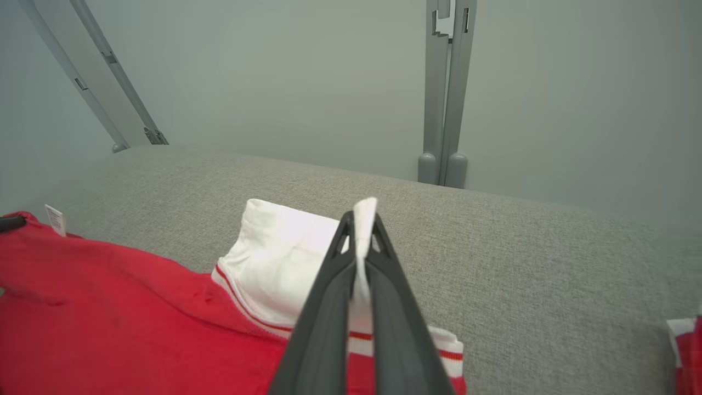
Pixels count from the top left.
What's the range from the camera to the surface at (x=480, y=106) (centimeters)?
47.5 centimeters.

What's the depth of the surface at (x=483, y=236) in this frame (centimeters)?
22.5 centimeters.

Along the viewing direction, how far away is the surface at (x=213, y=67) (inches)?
25.9 inches.

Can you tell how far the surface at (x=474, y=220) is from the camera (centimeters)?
24.1 centimeters.

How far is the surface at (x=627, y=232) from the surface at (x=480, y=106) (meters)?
0.320 meters.

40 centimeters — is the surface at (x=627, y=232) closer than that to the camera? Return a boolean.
True

